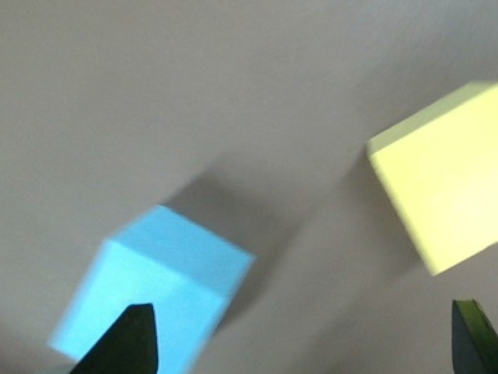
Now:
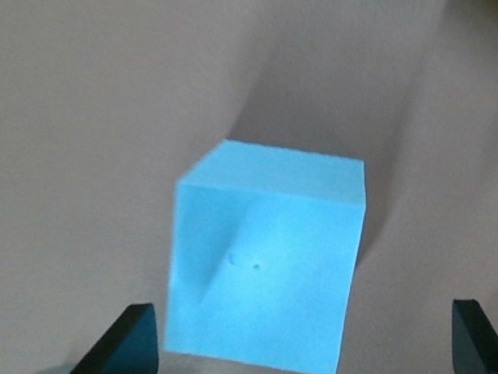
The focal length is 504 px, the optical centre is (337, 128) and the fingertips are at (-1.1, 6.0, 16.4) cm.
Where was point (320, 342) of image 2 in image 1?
out of view
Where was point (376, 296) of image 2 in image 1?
[227, 357]
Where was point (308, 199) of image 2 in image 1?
[190, 280]
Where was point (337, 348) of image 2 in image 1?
out of view
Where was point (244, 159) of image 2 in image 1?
[167, 229]
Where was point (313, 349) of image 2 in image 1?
out of view
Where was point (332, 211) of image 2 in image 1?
[205, 295]
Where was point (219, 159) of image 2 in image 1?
[148, 224]
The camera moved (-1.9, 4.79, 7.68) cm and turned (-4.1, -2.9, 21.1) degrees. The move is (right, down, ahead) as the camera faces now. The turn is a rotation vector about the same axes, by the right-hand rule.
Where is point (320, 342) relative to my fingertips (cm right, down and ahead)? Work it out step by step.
Same point in image 1: out of view, so can't triangulate
Depth ≈ 16.4 cm
Right of the camera = (x − centre x) × depth ÷ focal length = (320 − 337) × 16.4 ÷ 504 = -0.6 cm
Down from the camera = (y − centre y) × depth ÷ focal length = (342 − 128) × 16.4 ÷ 504 = 7.0 cm
Offset = (right, down, depth) − fingertips = (-0.6, 7.0, 16.4) − (-1.1, 6.0, 16.4) = (0.5, 1.0, 0.0) cm
If I closed now, would that point be between the fingertips? maybe
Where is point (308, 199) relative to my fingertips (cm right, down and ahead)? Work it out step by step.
Same point in image 1: (190, 280)
Lens distortion: small
With the camera's turn undone = (190, 280) rotated by (4.1, 2.9, -21.1) degrees = (275, 277)
Disparity in y = 277 − 199 = 78 px
Pixels from centre = 277 − 128 = 149 px
Depth = (focal length × move down − pixels from centre × move ahead) ÷ disparity = (504 × 4.79 − 149 × 7.68) ÷ 78 = (2414.16 − 1144.32) ÷ 78 = 1269.84 ÷ 78 = 16.3 cm
Right of the camera = (x − centre x) × depth ÷ focal length = (308 − 337) × 16.3 ÷ 504 = -0.9 cm
Down from the camera = (y − centre y) × depth ÷ focal length = (199 − 128) × 16.3 ÷ 504 = 2.3 cm
Offset = (right, down, depth) − fingertips = (-0.9, 2.3, 16.3) − (-1.1, 6.0, 16.4) = (0.2, -3.7, -0.1) cm
If I closed now, would that point be between the fingertips? no
